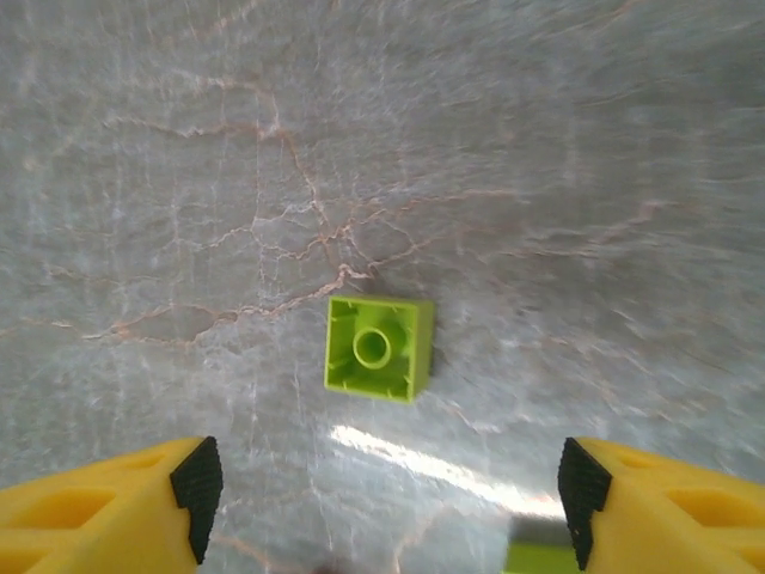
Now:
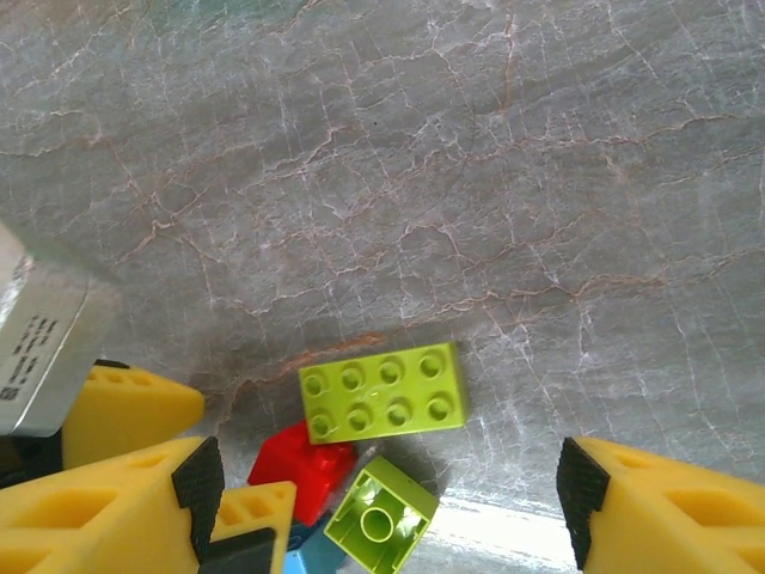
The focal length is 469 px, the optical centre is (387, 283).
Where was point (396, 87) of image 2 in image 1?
out of view
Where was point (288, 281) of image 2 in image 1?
[537, 401]
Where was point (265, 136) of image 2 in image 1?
[536, 187]
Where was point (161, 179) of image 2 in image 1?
[361, 211]
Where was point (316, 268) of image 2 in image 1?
[585, 395]
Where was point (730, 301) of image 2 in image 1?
out of view
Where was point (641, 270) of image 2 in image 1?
out of view
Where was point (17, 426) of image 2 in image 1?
out of view
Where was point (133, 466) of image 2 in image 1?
on the gripper
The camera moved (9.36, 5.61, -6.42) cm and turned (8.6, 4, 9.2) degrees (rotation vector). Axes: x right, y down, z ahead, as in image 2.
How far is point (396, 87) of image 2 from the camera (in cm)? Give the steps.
Same point in image 1: out of view, so can't triangulate
Depth by eye ~ 20.7 cm
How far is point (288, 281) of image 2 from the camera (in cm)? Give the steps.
Same point in image 1: (537, 401)
Lens distortion: small
Corrected for the turn = (537, 401) rotated by (-8.6, -4, -9.2) degrees = (531, 451)
Disparity in x = 531 - 288 = 243 px
Pixels from centre = 531 - 387 = 144 px
Depth = (focal length * move right - pixels from centre * move ahead) / disparity = (469 * 9.36 - 144 * (-6.42)) / 243 = (4389.84 - (-924.48)) / 243 = 5314.32 / 243 = 21.9 cm
